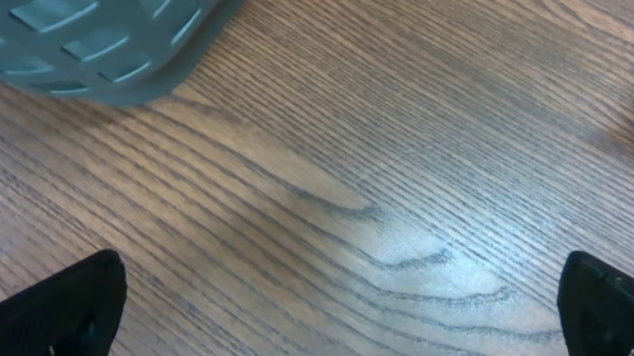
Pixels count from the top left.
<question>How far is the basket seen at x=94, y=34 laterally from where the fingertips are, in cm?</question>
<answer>Roughly 8.1 centimeters left.</answer>
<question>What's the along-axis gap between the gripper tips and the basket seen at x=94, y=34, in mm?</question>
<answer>Around 67 millimeters to go.</answer>
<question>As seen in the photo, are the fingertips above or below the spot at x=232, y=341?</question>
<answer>In the photo, the fingertips are above the spot at x=232, y=341.</answer>
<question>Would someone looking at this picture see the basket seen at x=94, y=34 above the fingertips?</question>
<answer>Yes.</answer>
